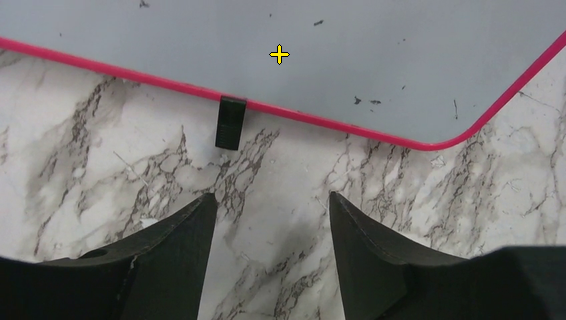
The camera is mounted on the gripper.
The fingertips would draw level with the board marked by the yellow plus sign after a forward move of 4.6 centimetres.
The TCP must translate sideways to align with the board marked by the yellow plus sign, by 0.5 centimetres to the right.
